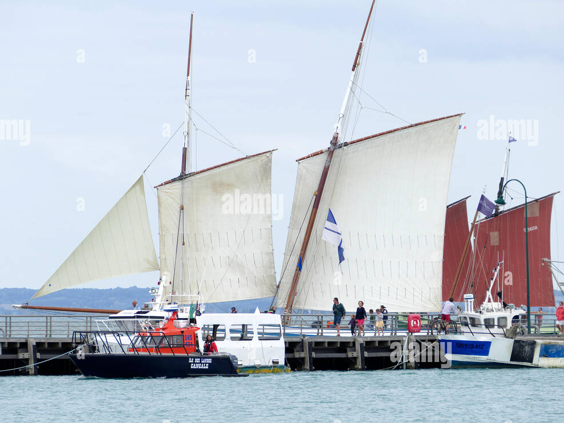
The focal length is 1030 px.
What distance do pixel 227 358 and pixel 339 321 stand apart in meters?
7.52

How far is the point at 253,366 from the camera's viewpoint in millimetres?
45796

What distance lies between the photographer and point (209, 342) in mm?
43923

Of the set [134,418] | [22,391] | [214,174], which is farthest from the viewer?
[214,174]

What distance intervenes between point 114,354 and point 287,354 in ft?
31.9

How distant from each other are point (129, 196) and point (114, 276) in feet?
14.6

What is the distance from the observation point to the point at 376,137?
207 ft

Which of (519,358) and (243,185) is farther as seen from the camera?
(243,185)

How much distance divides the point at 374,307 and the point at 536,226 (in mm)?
18832

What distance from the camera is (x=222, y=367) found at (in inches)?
1708

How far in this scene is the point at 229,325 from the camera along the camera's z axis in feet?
149

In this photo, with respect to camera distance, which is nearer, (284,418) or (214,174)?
(284,418)

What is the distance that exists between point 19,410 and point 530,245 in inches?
1892

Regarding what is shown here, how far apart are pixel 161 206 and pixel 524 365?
76.2 feet

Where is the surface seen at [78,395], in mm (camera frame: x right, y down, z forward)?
(-7793, 7062, 39259)

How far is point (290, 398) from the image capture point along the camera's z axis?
130 feet

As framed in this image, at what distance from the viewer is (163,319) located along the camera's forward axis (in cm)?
4544

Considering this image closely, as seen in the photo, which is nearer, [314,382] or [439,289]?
[314,382]

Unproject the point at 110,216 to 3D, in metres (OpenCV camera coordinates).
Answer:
(-9.24, 0.26, 55.42)

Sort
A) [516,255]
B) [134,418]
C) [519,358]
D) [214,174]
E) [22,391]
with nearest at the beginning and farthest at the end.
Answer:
[134,418], [22,391], [519,358], [214,174], [516,255]

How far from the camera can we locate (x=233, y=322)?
45.3 meters

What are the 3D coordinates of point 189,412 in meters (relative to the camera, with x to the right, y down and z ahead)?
(-3.19, 6.91, 35.33)

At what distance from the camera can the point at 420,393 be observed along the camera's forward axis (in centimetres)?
4232
